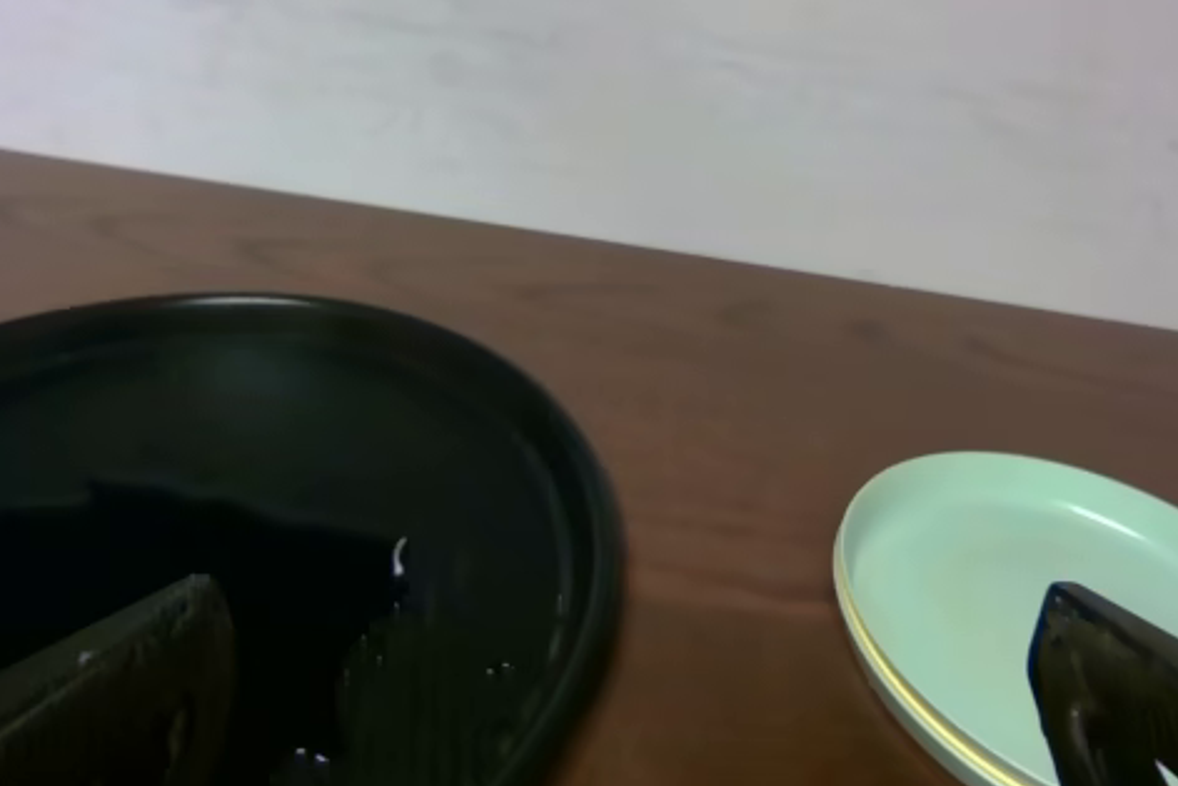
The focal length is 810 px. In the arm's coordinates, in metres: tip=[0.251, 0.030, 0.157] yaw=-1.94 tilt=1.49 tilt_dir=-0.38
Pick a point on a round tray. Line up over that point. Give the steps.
Round tray: pixel (305, 410)
Going straight down, the gripper lands: below the image
Offset right in the image ~ -0.148 m
Offset up in the image ~ 0.268 m
Image right, in the arm's axes = (cos(yaw), sin(yaw)) = (cos(-1.94), sin(-1.94)) = (-0.361, -0.933)
Image up, in the arm's axes = (-sin(yaw), cos(yaw)) = (0.933, -0.361)
Move = offset right * image right + offset up * image up = -0.148 * (-0.361, -0.933) + 0.268 * (0.933, -0.361) = (0.303, 0.041) m
Target = tip + move = (0.251, 0.030) + (0.303, 0.041) = (0.554, 0.071) m
Length of the move = sqrt(0.303**2 + 0.041**2) = 0.306 m
Lined up before moving (within 0.02 m)? 0.306 >= 0.02, so no
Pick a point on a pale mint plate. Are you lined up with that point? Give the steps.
Pale mint plate: pixel (974, 525)
Going straight down, the gripper lands: below the image
Offset right in the image ~ 0.169 m
Offset up in the image ~ 0.219 m
Image right, in the arm's axes = (cos(yaw), sin(yaw)) = (cos(-1.94), sin(-1.94)) = (-0.361, -0.933)
Image up, in the arm's axes = (-sin(yaw), cos(yaw)) = (0.933, -0.361)
Move = offset right * image right + offset up * image up = 0.169 * (-0.361, -0.933) + 0.219 * (0.933, -0.361) = (0.143, -0.237) m
Target = tip + move = (0.251, 0.030) + (0.143, -0.237) = (0.394, -0.207) m
Length of the move = sqrt(0.143**2 + (-0.237)**2) = 0.277 m
Lined up (within 0.02 m)? 0.277 >= 0.02, so no
